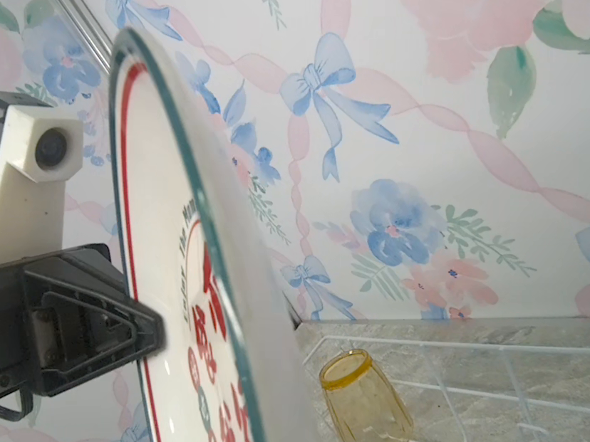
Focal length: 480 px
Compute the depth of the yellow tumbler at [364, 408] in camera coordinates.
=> 48.8 centimeters.
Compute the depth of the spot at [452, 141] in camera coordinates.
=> 56.5 centimeters.
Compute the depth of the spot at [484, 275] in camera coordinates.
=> 63.5 centimeters.
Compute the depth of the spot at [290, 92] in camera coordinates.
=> 69.1 centimeters.
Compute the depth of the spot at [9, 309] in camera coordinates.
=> 22.5 centimeters.
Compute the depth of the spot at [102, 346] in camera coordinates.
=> 23.7 centimeters.
